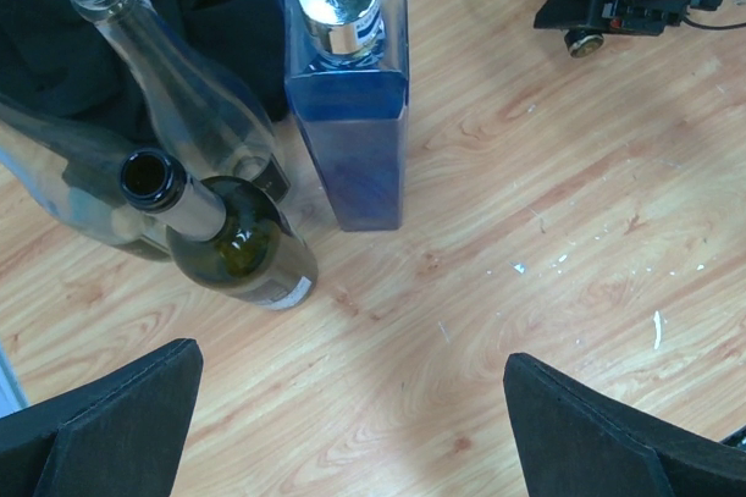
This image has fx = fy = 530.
| depth reading for the blue bottle near (344, 25) (millimetres) | 215 |
| required lateral move for the dark bottle near (244, 257) | left |
| the blue bottle near (344, 25) left-right offset (millimetres; count left as positive) | 5 |
